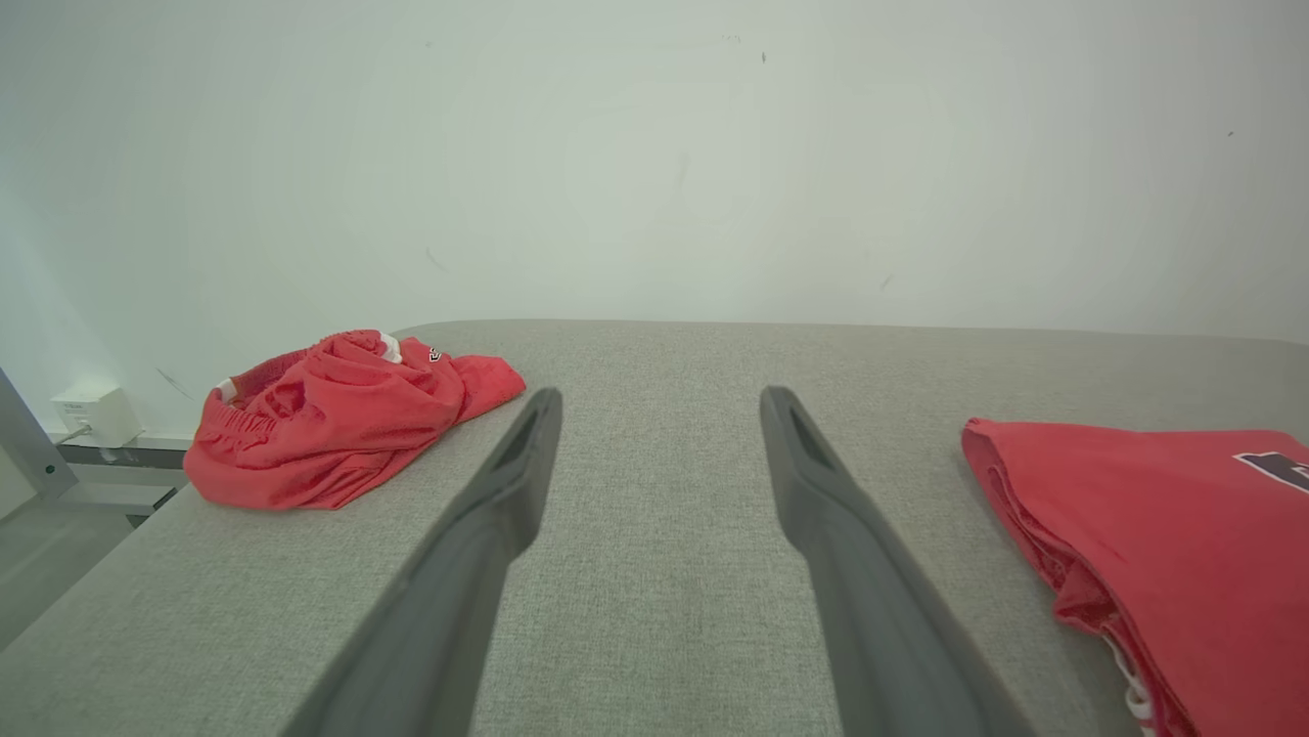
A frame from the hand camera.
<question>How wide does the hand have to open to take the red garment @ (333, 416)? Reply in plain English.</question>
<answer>A grasp on the red garment @ (333, 416) requires a jaw opening of about 8.9 centimeters.</answer>
